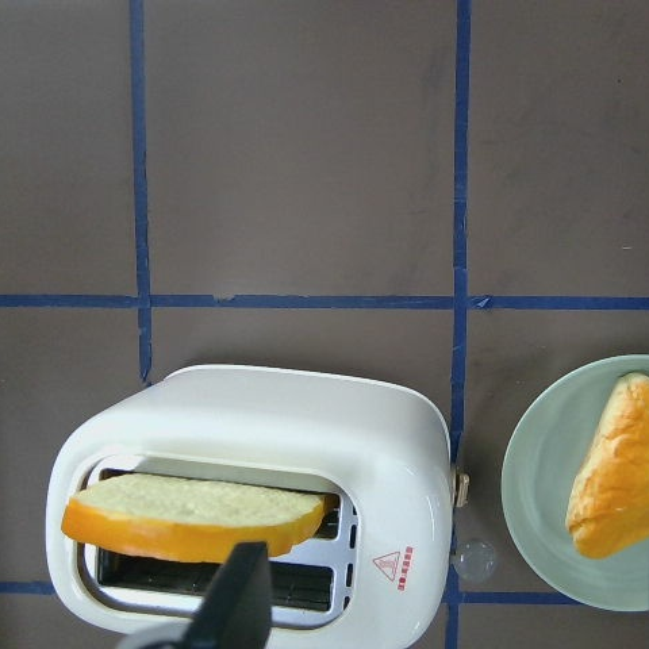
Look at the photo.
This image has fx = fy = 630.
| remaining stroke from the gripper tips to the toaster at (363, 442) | 17.3 centimeters |
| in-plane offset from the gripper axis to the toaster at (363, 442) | 3.8 centimeters to the left, then 2.1 centimeters down |
